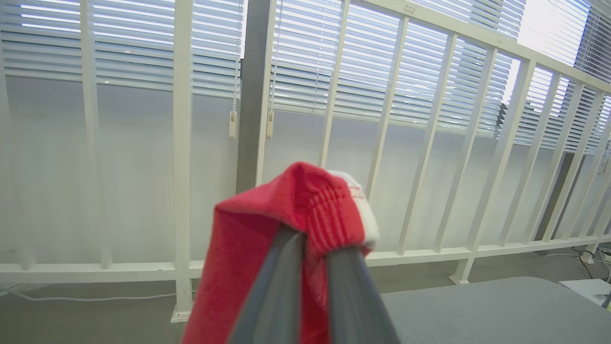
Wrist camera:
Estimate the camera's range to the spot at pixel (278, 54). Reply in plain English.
That's 69.0cm.

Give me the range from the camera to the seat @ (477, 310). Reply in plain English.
About 46.7cm.

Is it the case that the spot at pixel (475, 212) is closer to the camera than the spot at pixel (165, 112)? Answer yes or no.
No

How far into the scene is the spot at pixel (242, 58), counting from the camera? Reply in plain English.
Looks like 74.1cm.

